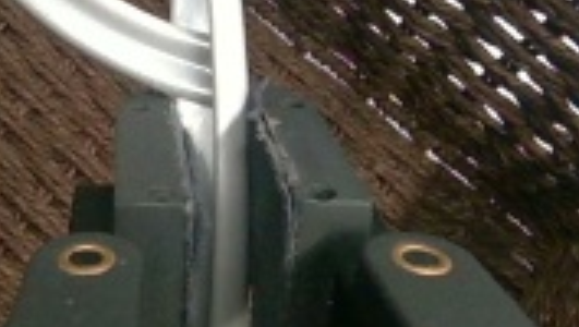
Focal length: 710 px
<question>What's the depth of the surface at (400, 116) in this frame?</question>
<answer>25.8 centimeters.</answer>
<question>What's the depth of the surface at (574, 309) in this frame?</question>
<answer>22.8 centimeters.</answer>
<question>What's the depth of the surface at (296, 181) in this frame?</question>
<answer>8.2 centimeters.</answer>
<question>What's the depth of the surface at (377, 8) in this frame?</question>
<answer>22.6 centimeters.</answer>
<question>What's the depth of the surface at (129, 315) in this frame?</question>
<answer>6.4 centimeters.</answer>
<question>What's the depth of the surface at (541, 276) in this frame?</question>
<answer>25.2 centimeters.</answer>
